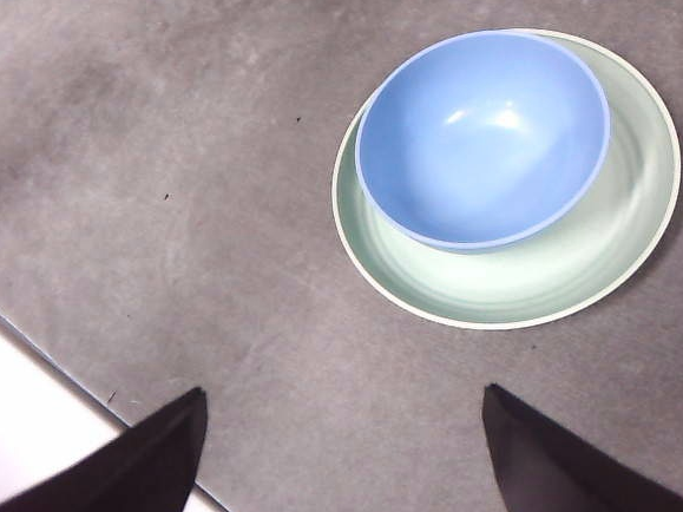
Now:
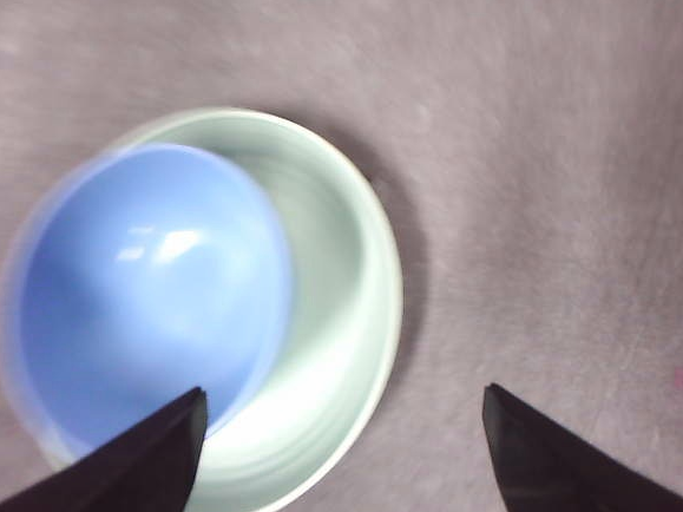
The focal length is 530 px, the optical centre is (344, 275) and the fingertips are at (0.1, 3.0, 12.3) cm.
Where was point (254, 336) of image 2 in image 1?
[530, 210]
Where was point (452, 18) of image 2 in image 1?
out of view
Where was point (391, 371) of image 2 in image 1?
[634, 273]
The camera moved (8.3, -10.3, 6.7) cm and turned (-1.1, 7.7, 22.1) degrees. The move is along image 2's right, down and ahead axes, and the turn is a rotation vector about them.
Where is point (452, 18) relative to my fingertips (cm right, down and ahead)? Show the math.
Match in image 1: out of view, so can't triangulate
Estimated depth ~ 27.4 cm
Right of the camera = (x - centre x) * depth / focal length = (452 - 344) * 27.4 / 530 = 5.6 cm
Down from the camera = (y - centre y) * depth / focal length = (18 - 275) * 27.4 / 530 = -13.3 cm
Offset = (right, down, depth) - fingertips = (5.6, -13.3, 27.4) - (0.1, 3.0, 12.3) = (5.5, -16.3, 15.1) cm
Between the fingers? no
